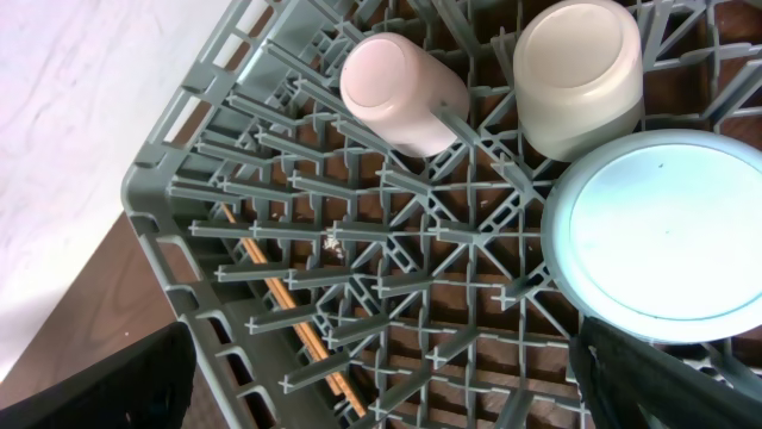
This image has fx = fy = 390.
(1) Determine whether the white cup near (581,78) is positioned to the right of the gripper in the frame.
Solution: Yes.
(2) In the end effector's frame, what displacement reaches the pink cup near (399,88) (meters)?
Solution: Right 0.012 m, up 0.042 m, forward 0.174 m.
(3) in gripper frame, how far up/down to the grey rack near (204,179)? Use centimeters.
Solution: Down 7.7 cm.
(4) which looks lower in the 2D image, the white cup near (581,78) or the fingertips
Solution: The fingertips.
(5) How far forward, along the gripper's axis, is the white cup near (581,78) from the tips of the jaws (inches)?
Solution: 5.0 in.
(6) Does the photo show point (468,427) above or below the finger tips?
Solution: Below.
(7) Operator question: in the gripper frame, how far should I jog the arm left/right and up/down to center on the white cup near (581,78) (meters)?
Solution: Right 0.099 m, up 0.053 m.
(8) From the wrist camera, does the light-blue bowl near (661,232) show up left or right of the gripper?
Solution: Right.
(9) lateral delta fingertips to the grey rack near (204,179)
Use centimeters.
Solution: Left 20.2 cm.
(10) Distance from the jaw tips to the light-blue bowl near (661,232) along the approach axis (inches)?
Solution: 3.4 in.
